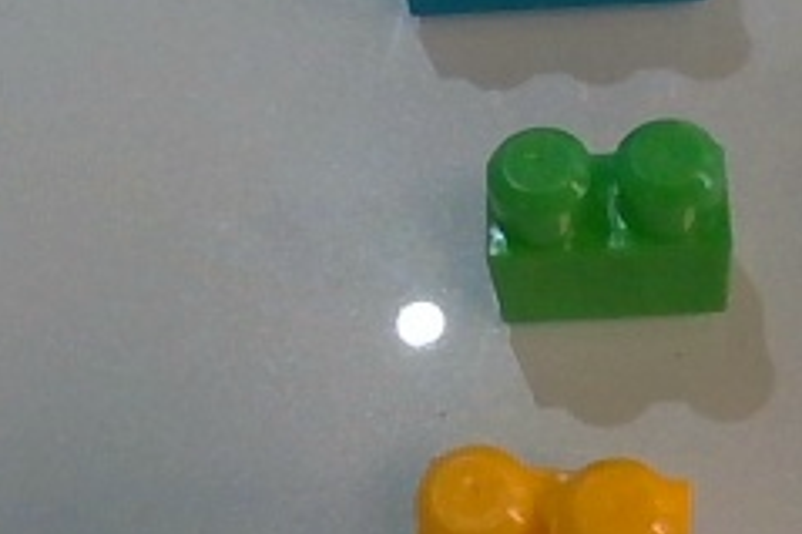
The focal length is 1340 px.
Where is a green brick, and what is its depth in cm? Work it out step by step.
Pixel: (592, 236)
Edges: (489, 228), (730, 214)
Apparent size = √((730 − 489)² + (228 − 214)²) = 241 px
Physical size ≈ 6.1 cm
Distance = focal length × physical size / apparent size = 1340 × 6.1 / 241 = 33.9 cm
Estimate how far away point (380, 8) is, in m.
0.44
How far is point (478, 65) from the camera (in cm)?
42.3
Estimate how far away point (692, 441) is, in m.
0.36
